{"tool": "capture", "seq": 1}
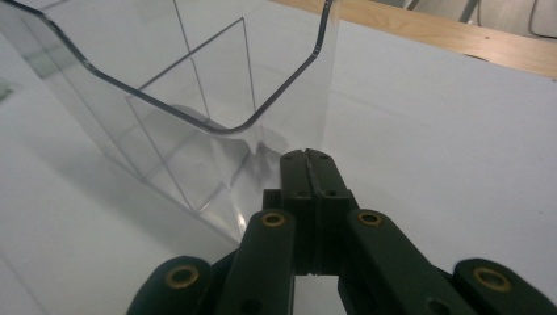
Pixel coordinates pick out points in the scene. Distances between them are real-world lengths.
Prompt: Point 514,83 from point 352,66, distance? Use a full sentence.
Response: The distance of point 514,83 from point 352,66 is about 4.6 inches.

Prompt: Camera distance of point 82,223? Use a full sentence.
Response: The distance between the camera and point 82,223 comes out to 5.9 inches.

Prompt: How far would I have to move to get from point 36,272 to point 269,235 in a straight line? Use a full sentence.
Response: A straight line from point 36,272 to point 269,235 would be 5.5 inches long.

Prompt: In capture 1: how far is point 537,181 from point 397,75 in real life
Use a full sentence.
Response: Between point 397,75 and point 537,181, the distance is 4.4 inches.

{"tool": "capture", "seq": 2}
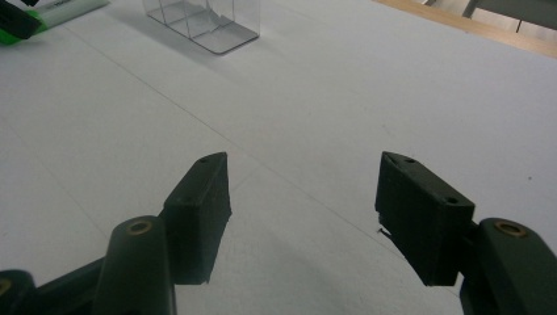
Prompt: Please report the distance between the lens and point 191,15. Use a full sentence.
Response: Point 191,15 sits 10.2 inches from the camera.

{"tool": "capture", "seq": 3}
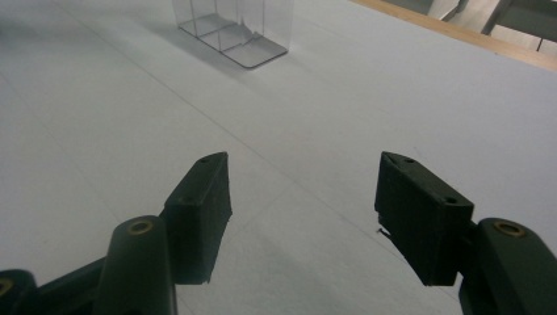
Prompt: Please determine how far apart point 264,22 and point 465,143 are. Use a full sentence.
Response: distance from point 264,22 to point 465,143 is roughly 7.7 inches

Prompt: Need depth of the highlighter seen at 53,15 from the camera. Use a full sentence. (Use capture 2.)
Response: The highlighter seen at 53,15 has a depth from the camera of 11.2 inches.

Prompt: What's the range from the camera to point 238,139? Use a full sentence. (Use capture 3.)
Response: In camera coordinates, point 238,139 has a depth of 8.3 inches.

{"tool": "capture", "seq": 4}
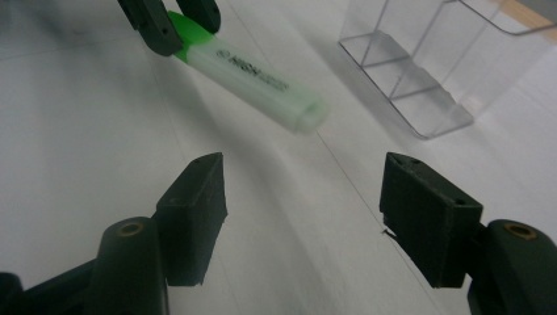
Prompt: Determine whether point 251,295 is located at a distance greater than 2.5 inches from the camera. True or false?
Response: True

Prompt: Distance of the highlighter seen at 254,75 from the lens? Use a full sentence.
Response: The estimated depth of the highlighter seen at 254,75 from the camera is 5.9 inches.

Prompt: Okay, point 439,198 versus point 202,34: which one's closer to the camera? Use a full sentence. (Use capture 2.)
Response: Comparing point 439,198 with point 202,34, the nearer to the camera is point 439,198.

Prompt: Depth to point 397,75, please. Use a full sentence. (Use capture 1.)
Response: From the lens, point 397,75 is about 8.6 inches away.

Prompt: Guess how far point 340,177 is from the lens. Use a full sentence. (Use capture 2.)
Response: The camera is separated from point 340,177 by 7.3 inches.

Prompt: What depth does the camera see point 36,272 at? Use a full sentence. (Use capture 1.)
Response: The photo places point 36,272 at a depth of 5.4 inches.

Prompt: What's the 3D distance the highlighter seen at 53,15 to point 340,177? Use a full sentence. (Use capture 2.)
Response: Point 340,177 lies at a distance from the highlighter seen at 53,15 of about 12.8 inches.

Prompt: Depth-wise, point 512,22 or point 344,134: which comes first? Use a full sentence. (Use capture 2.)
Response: Measured from the camera, the closer of point 512,22 and point 344,134 is point 344,134.

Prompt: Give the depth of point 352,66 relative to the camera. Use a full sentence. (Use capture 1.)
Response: From the lens, point 352,66 is about 8.9 inches away.

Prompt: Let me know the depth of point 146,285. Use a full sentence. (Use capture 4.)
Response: The range from the camera to point 146,285 is 2.0 inches.

